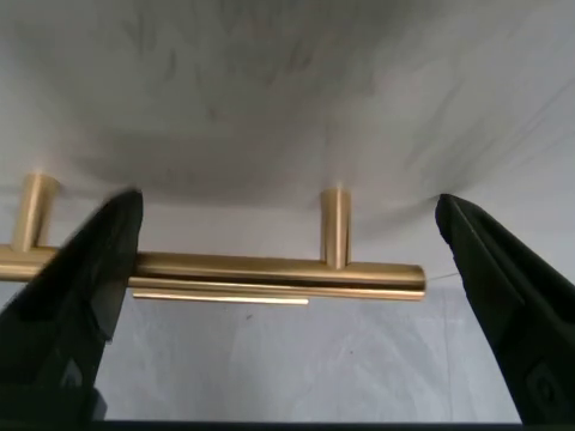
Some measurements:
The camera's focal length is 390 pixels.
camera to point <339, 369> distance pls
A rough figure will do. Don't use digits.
Four hundred eighty-nine millimetres.
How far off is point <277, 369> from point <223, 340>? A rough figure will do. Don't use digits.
Seventy-five millimetres.
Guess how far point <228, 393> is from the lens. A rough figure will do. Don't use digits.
Four hundred sixty-nine millimetres.
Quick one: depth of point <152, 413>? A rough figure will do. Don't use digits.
Four hundred fifty-seven millimetres.
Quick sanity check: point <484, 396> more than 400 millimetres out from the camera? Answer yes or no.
Yes.
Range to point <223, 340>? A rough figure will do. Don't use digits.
Four hundred eighty-four millimetres.
